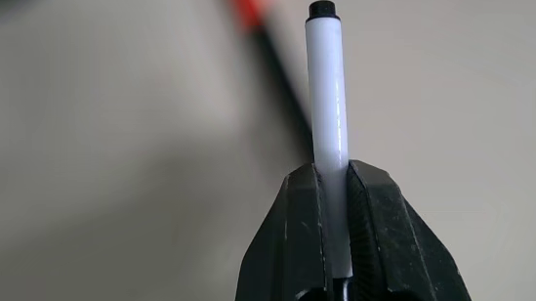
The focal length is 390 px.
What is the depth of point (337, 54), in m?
0.095
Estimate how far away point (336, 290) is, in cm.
8.4
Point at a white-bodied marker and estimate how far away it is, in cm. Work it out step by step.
Location: (322, 27)
Endpoints: (321, 1), (337, 278)
Apparent size = sqrt((337 - 321)^2 + (278 - 1)^2) = 277 px
Real size ≈ 6.6 cm
Distance from the camera = focal length * real size / apparent size = 390 * 6.6 / 277 = 9.3 cm
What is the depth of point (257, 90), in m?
0.136
